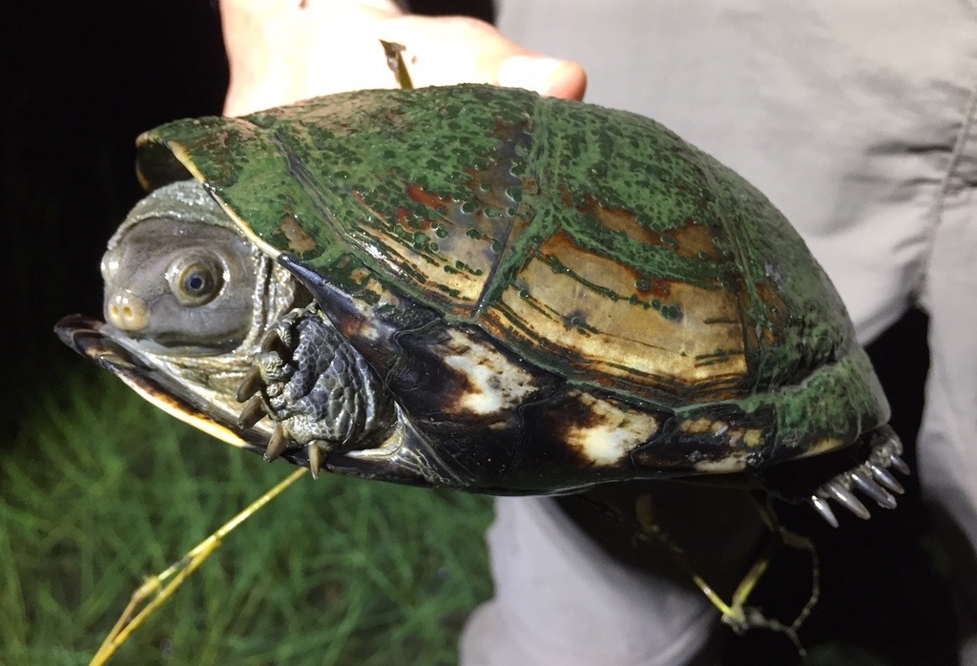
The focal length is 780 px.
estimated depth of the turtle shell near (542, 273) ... 16.4 cm
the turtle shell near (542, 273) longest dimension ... 17.0 cm
